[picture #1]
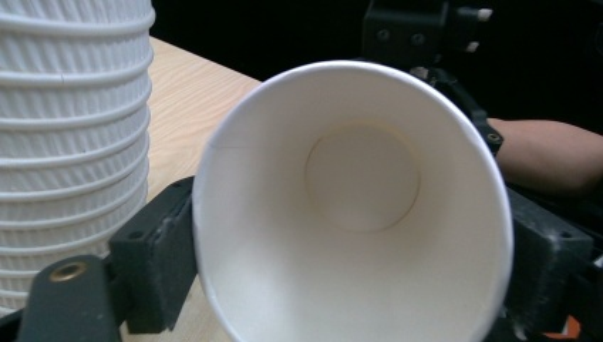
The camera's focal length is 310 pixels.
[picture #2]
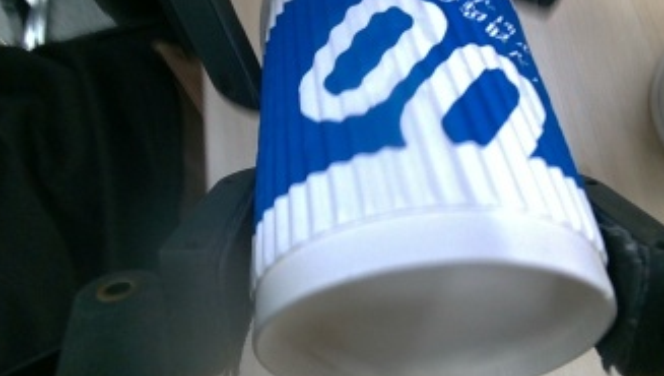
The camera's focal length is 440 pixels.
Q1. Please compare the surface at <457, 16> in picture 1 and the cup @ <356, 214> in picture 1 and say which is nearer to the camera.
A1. the cup @ <356, 214> in picture 1

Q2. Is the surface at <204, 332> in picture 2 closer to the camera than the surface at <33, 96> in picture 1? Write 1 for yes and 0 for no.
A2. 1

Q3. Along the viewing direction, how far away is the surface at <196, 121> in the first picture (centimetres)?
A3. 36 centimeters

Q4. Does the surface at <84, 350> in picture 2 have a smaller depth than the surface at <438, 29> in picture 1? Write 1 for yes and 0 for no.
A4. 1

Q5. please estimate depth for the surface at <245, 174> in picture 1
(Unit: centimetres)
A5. 9 centimeters

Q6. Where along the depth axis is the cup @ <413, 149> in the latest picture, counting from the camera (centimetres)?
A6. 6 centimeters

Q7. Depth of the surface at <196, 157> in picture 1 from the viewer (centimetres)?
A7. 31 centimeters

